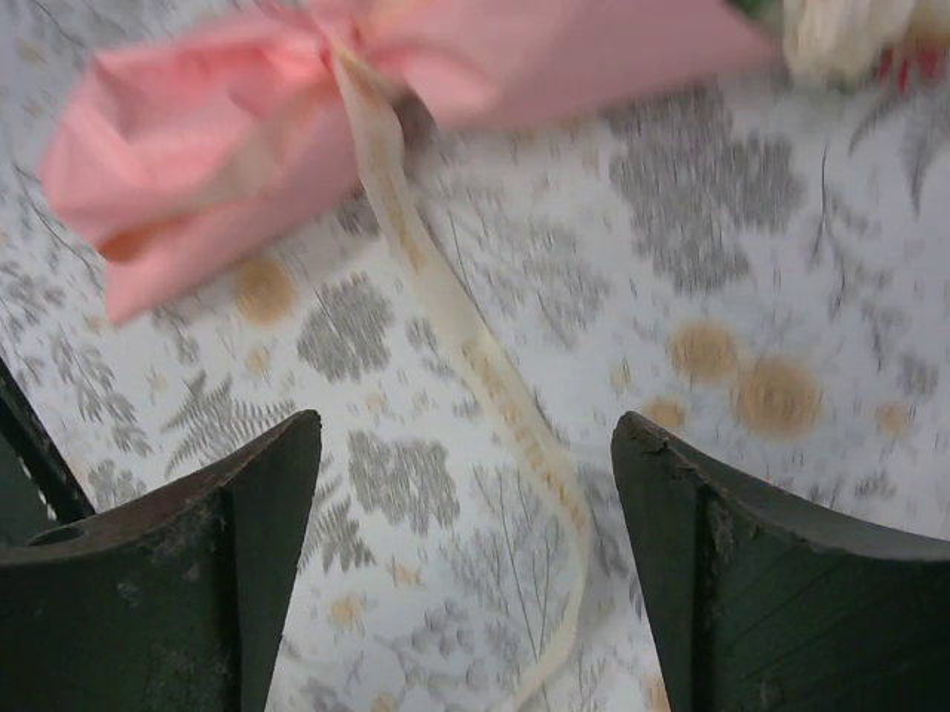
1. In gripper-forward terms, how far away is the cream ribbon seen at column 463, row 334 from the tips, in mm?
132 mm
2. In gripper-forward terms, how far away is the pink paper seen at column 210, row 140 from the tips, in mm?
190 mm
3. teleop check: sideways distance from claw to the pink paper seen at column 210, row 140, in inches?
5.0 in to the left
